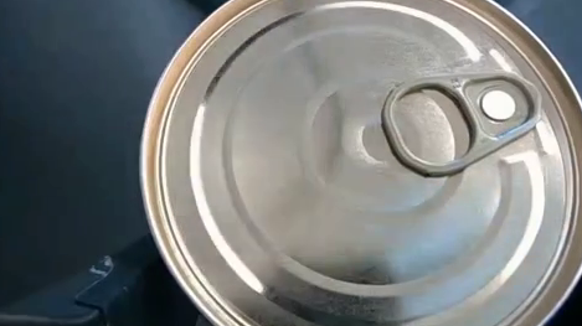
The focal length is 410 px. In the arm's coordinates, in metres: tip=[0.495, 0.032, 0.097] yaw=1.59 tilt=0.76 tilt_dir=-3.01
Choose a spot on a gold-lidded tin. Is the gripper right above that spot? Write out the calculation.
Gold-lidded tin: at (371, 167)
Spot straight below the gripper: (366, 230)
Gap right in the image ≈ 0.001 m
Gap up in the image ≈ 0.005 m
Image right, in the arm's axes = (cos(yaw), sin(yaw)) = (cos(1.59), sin(1.59)) = (-0.019, 1.000)
Image up, in the arm's axes = (-sin(yaw), cos(yaw)) = (-1.000, -0.019)
Move = gap right · image right + gap up · image up = 0.001 · (-0.019, 1.000) + 0.005 · (-1.000, -0.019) = (-0.005, 0.001) m
Goal = tip + move = (0.495, 0.032) + (-0.005, 0.001) = (0.490, 0.033) m
Length of the move = √((-0.005)² + 0.001²) = 0.005 m
Lined up (within 0.02 m)? 0.005 < 0.02, so yes
